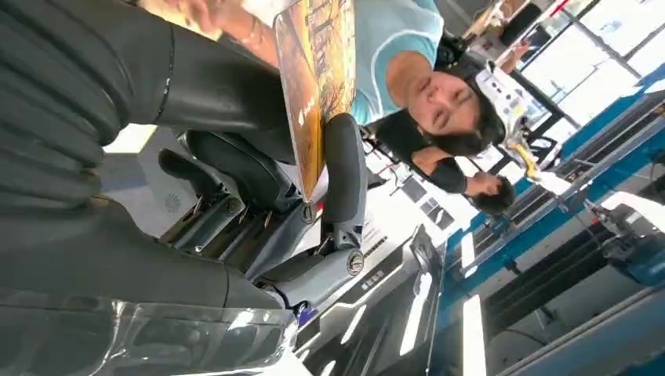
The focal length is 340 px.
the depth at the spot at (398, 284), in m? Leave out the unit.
6.709
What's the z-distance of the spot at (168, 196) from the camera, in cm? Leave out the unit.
150.5
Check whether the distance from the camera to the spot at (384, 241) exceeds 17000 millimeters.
no
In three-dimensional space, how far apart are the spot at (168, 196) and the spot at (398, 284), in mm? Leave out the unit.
5885
